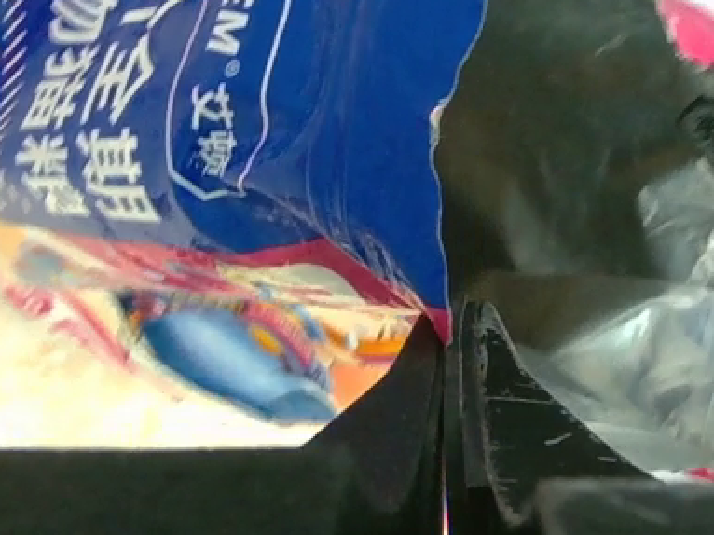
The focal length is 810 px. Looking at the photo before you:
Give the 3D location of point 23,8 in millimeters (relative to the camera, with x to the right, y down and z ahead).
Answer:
(-91, -71, 228)

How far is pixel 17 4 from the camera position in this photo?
229 millimetres

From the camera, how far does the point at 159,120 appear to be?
19.1 cm

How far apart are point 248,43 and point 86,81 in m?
0.065

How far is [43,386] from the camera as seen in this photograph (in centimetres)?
41.6

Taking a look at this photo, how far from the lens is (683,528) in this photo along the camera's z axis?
0.103 feet

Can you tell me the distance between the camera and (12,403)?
0.405 metres

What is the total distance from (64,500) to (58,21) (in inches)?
8.24

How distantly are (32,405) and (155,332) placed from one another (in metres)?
0.134

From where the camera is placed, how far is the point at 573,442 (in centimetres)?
8.5

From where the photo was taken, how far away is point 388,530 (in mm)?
45

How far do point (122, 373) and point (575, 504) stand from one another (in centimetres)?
43.9

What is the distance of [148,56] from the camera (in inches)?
7.64

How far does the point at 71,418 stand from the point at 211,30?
30.3 centimetres

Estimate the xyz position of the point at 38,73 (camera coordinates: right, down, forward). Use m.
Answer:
(-0.086, -0.053, 0.227)

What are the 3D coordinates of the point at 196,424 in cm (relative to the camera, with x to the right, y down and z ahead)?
(-9.1, 9.0, 48.8)

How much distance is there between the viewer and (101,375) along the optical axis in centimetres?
44.1
